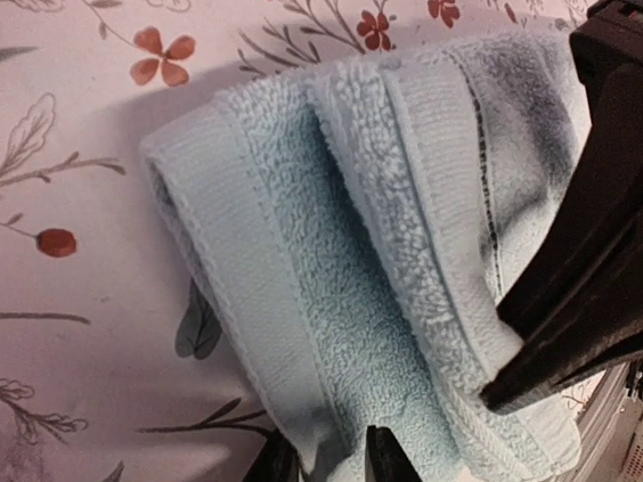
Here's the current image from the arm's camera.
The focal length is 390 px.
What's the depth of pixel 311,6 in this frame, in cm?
8.5 centimeters
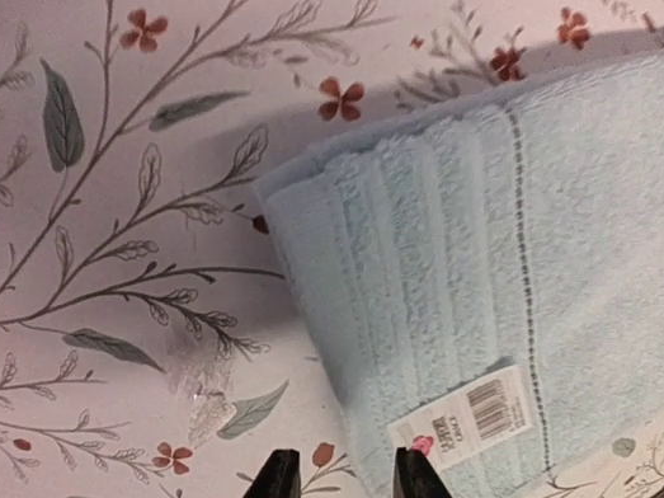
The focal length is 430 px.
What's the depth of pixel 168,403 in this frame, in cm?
13.1 centimeters
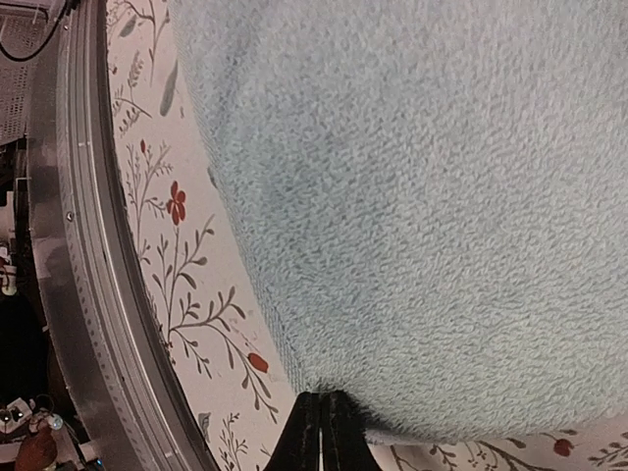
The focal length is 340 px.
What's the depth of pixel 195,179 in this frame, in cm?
13.4 centimeters
